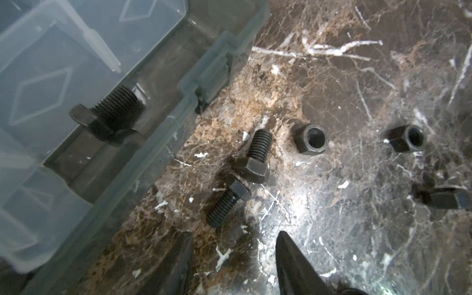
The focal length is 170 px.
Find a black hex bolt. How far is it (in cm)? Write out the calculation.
Pixel: (236, 192)
Opposite edges: (217, 227), (241, 182)
Apparent span = sqrt((241 - 217)**2 + (227 - 182)**2) = 51 px
True span ~ 3.1 cm
Distance from the camera = focal length * true span / apparent span = 170 * 3.1 / 51 = 10.3 cm
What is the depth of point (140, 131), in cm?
11.8
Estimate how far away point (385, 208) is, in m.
0.13
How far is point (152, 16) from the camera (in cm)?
10.9
